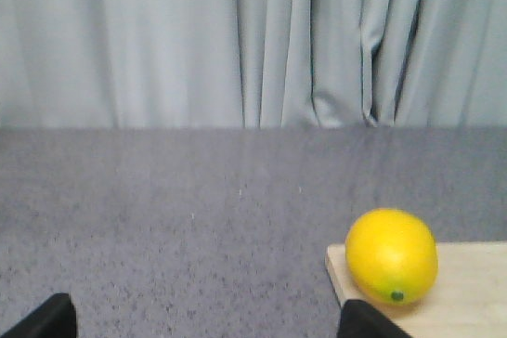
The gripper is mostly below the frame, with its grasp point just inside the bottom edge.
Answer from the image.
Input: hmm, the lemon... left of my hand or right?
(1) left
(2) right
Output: (2) right
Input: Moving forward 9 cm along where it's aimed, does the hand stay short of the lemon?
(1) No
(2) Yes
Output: (2) Yes
